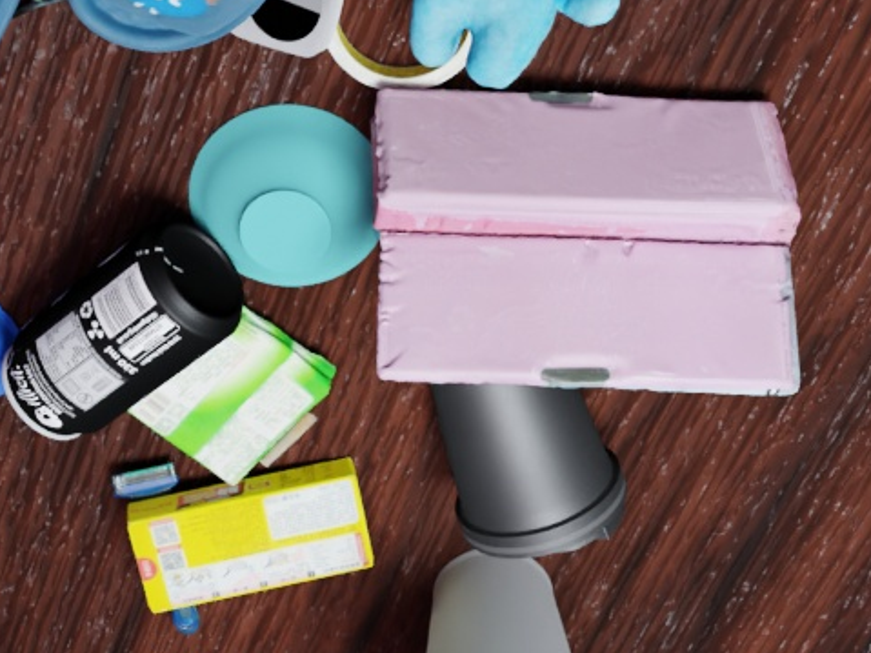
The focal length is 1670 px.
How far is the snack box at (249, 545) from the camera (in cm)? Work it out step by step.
Edge pixels: (134, 560), (364, 510)
True size parallel to the image plane ≈ 15.5 cm
Apparent size = √((364 - 134)² + (560 - 510)²) = 235 px
Depth = focal length · true size / apparent size = 1670 · 15.5 / 235 = 110.1 cm
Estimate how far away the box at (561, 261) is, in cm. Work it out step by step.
Edge pixels: (374, 221), (799, 221)
True size parallel to the image plane ≈ 23.2 cm
Apparent size = 799 - 374 = 425 px
Depth = focal length · true size / apparent size = 1670 · 23.2 / 425 = 91.2 cm
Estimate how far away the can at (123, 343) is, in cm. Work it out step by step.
Edge pixels: (15, 412), (228, 258)
True size parallel to the image plane ≈ 15.8 cm
Apparent size = √((228 - 15)² + (412 - 258)²) = 263 px
Depth = focal length · true size / apparent size = 1670 · 15.8 / 263 = 100.3 cm
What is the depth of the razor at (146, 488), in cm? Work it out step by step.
Edge pixels: (148, 463), (183, 634)
True size parallel to the image plane ≈ 11.8 cm
Apparent size = √((183 - 148)² + (634 - 463)²) = 175 px
Depth = focal length · true size / apparent size = 1670 · 11.8 / 175 = 112.6 cm
